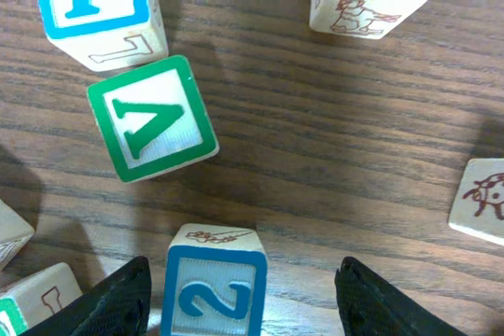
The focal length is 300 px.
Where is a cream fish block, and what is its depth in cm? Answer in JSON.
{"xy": [365, 19], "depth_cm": 10.4}
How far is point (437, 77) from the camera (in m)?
0.12
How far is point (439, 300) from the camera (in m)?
0.12
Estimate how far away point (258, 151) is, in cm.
11.8
